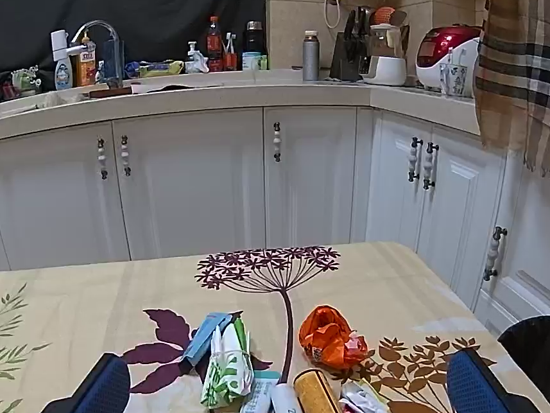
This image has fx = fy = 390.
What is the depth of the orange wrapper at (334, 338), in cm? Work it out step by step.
Real size ~ 4.0 cm
Opposite edges: (312, 360), (348, 325)
Apparent size = sqrt((348 - 312)**2 + (360 - 325)**2) = 50 px
Depth = focal length * real size / apparent size = 390 * 4.0 / 50 = 31.2 cm
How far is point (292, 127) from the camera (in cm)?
115.0
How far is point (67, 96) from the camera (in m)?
1.345
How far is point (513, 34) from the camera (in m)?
0.535
